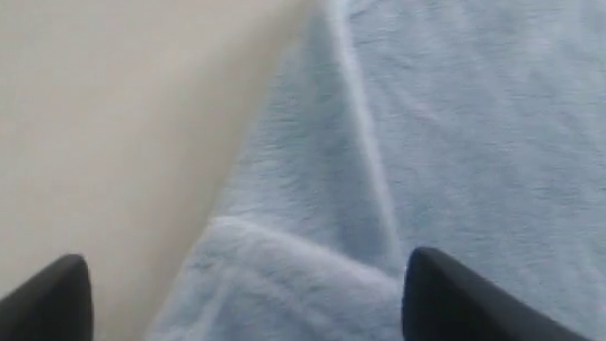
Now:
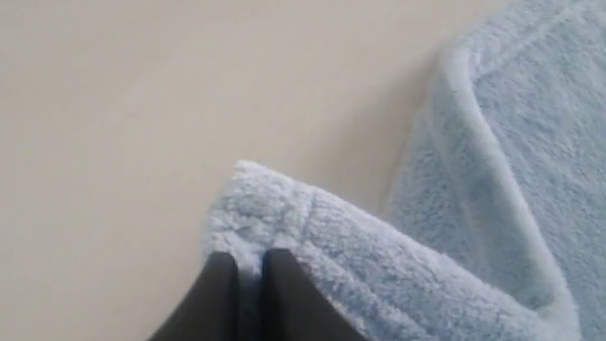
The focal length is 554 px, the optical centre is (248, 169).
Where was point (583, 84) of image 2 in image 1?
[447, 22]
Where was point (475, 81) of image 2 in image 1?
[341, 15]
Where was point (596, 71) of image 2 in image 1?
[460, 11]
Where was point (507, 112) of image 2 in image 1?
[371, 47]
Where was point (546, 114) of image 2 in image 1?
[409, 51]
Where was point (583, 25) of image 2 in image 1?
out of view
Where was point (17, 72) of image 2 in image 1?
out of view
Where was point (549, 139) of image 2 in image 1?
[410, 75]
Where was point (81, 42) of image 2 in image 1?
out of view
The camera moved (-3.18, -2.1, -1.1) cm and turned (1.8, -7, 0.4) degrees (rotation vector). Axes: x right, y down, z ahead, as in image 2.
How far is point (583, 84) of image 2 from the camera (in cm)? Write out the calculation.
Match in image 1: (447, 22)
Lens distortion: small
Without the rotation = (447, 22) rotated by (-1.8, 7, -0.4) degrees = (524, 31)
Shift in x = 524 - 583 = -59 px
Pixels from centre = 524 - 248 = 276 px
Depth = (focal length * move right - pixels from centre * move ahead) / shift = (554 * (-3.18) - 276 * (-1.1)) / (-59) = (-1761.72 - (-303.6)) / (-59) = -1458.12 / (-59) = 24.7 cm
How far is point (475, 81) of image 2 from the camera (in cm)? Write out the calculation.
Match in image 1: (341, 15)
Lens distortion: small
Without the rotation = (341, 15) rotated by (-1.8, 7, -0.4) degrees = (410, 29)
Shift in x = 410 - 475 = -65 px
Pixels from centre = 410 - 248 = 162 px
Depth = (focal length * move right - pixels from centre * move ahead) / shift = (554 * (-3.18) - 162 * (-1.1)) / (-65) = (-1761.72 - (-178.2)) / (-65) = -1583.52 / (-65) = 24.4 cm
